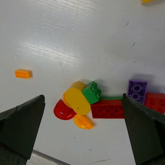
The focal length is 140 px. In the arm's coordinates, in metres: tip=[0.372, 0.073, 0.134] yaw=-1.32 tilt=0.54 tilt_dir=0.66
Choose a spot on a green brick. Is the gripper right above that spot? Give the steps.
Green brick: pixel (91, 92)
Where the gripper would land: (100, 67)
Gap right in the image ~ -0.010 m
Gap up in the image ~ -0.038 m
Image right, in the arm's axes = (cos(yaw), sin(yaw)) = (cos(-1.32), sin(-1.32)) = (0.248, -0.969)
Image up, in the arm's axes = (-sin(yaw), cos(yaw)) = (0.969, 0.248)
Move = gap right * image right + gap up * image up = -0.010 * (0.248, -0.969) + (-0.038) * (0.969, 0.248) = (-0.039, 0.000) m
Goal = tip + move = (0.372, 0.073) + (-0.039, 0.000) = (0.333, 0.073) m
Length of the move = sqrt((-0.039)**2 + 0.000**2) = 0.039 m
Lined up (within 0.02 m)? 0.039 >= 0.02, so no
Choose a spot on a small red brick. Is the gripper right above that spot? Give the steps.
Small red brick: pixel (156, 102)
Where the gripper would land: (100, 67)
Gap right in the image ~ 0.101 m
Gap up in the image ~ -0.042 m
Image right, in the arm's axes = (cos(yaw), sin(yaw)) = (cos(-1.32), sin(-1.32)) = (0.248, -0.969)
Image up, in the arm's axes = (-sin(yaw), cos(yaw)) = (0.969, 0.248)
Move = gap right * image right + gap up * image up = 0.101 * (0.248, -0.969) + (-0.042) * (0.969, 0.248) = (-0.016, -0.108) m
Goal = tip + move = (0.372, 0.073) + (-0.016, -0.108) = (0.356, -0.035) m
Length of the move = sqrt((-0.016)**2 + (-0.108)**2) = 0.109 m
Lined up (within 0.02 m)? 0.109 >= 0.02, so no
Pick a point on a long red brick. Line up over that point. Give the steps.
Long red brick: pixel (108, 109)
Where the gripper would land: (100, 67)
Gap right in the image ~ 0.022 m
Gap up in the image ~ -0.073 m
Image right, in the arm's axes = (cos(yaw), sin(yaw)) = (cos(-1.32), sin(-1.32)) = (0.248, -0.969)
Image up, in the arm's axes = (-sin(yaw), cos(yaw)) = (0.969, 0.248)
Move = gap right * image right + gap up * image up = 0.022 * (0.248, -0.969) + (-0.073) * (0.969, 0.248) = (-0.065, -0.039) m
Goal = tip + move = (0.372, 0.073) + (-0.065, -0.039) = (0.307, 0.034) m
Length of the move = sqrt((-0.065)**2 + (-0.039)**2) = 0.076 m
Lined up before the move (within 0.02 m)? 0.076 >= 0.02, so no
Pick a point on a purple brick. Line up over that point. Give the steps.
Purple brick: pixel (137, 90)
Where the gripper would land: (100, 67)
Gap right in the image ~ 0.070 m
Gap up in the image ~ -0.031 m
Image right, in the arm's axes = (cos(yaw), sin(yaw)) = (cos(-1.32), sin(-1.32)) = (0.248, -0.969)
Image up, in the arm's axes = (-sin(yaw), cos(yaw)) = (0.969, 0.248)
Move = gap right * image right + gap up * image up = 0.070 * (0.248, -0.969) + (-0.031) * (0.969, 0.248) = (-0.013, -0.076) m
Goal = tip + move = (0.372, 0.073) + (-0.013, -0.076) = (0.359, -0.003) m
Length of the move = sqrt((-0.013)**2 + (-0.076)**2) = 0.077 m
Lined up before the move (within 0.02 m)? 0.077 >= 0.02, so no
